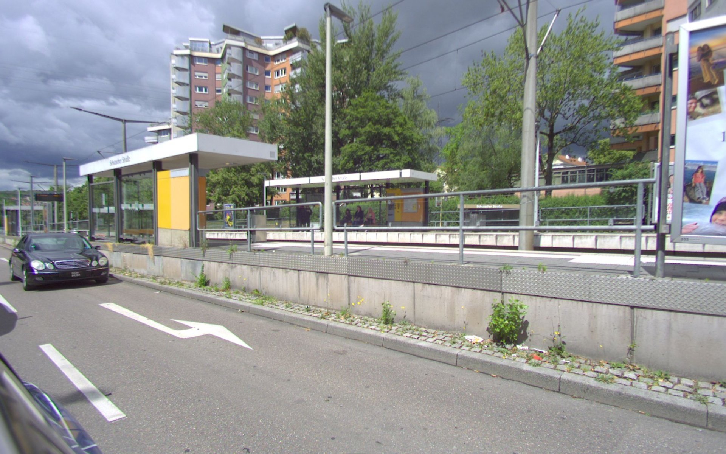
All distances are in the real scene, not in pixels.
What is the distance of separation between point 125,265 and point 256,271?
7.69m

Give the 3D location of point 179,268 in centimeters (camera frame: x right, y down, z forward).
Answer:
(-466, 110, 990)

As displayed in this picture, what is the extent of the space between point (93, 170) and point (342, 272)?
1365cm

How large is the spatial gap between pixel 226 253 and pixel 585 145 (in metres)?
28.8

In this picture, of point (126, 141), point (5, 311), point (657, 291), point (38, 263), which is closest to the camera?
point (657, 291)

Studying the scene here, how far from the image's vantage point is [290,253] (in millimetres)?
7269

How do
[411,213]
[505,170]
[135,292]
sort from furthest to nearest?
1. [505,170]
2. [411,213]
3. [135,292]

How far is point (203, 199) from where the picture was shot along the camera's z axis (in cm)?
978

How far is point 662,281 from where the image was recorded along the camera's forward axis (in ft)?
10.9

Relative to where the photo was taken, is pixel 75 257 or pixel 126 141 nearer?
pixel 75 257

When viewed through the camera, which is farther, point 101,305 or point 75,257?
point 75,257

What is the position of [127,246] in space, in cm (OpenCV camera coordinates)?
(-755, 67, 1242)

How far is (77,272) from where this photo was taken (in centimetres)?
1033

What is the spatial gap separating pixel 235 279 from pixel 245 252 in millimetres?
621

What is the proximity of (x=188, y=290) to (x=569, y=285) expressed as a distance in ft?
25.3

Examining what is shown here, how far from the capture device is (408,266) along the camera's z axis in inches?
200

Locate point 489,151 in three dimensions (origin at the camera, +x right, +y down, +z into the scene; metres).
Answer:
(13.76, -7.54, 39.22)

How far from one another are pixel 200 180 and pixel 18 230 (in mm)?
32144

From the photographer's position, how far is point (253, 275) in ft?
24.9

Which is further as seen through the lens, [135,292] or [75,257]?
[75,257]

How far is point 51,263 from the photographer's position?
9.94 metres

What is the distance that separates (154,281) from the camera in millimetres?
10115

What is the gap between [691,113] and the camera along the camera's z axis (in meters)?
3.21
